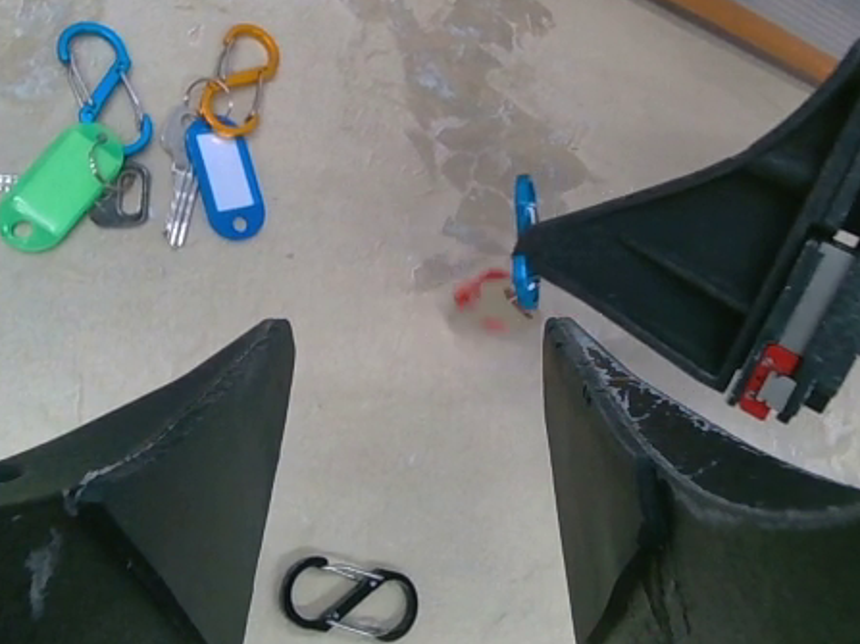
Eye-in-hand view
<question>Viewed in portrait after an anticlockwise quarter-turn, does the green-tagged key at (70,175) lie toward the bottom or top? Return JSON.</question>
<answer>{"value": "bottom"}</answer>
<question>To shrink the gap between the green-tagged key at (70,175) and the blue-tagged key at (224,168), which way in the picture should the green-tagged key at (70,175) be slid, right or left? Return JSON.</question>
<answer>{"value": "right"}</answer>
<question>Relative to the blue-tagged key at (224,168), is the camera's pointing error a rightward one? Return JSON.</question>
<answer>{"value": "yes"}</answer>
